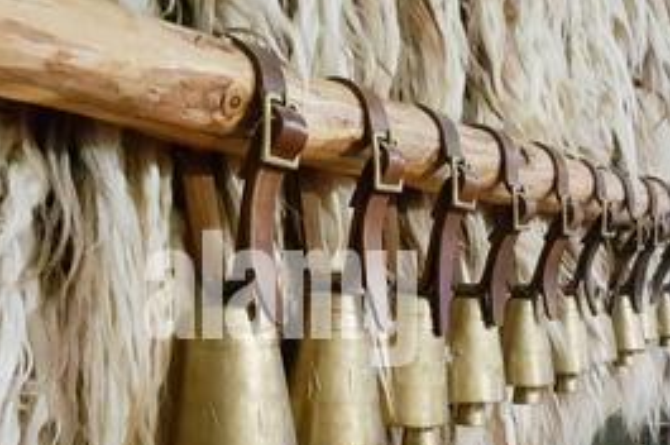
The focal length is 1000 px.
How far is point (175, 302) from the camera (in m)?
0.66
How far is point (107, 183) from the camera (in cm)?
62.6
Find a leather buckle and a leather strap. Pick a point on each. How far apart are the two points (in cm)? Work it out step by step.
Leather buckle: pixel (269, 130), depth ≈ 62.4 cm
Leather strap: pixel (266, 168), depth ≈ 63.5 cm
Difference across the image ≈ 2.2 cm
Depth difference = 63.5 - 62.4 = 1.1 cm
Distance = sqrt(difference across the image^2 + depth difference^2) = sqrt(2.2^2 + 1.1^2) = 2.5 cm
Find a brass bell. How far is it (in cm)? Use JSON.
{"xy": [231, 433], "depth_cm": 62.1}
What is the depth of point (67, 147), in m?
0.62
